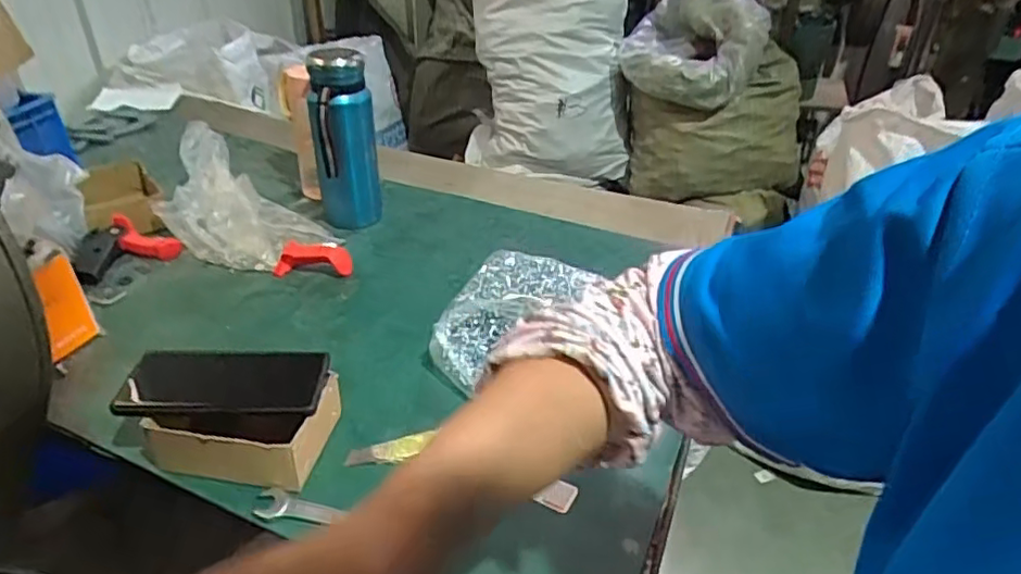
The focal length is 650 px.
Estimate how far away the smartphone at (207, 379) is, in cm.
53.0
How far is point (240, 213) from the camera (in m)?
0.718
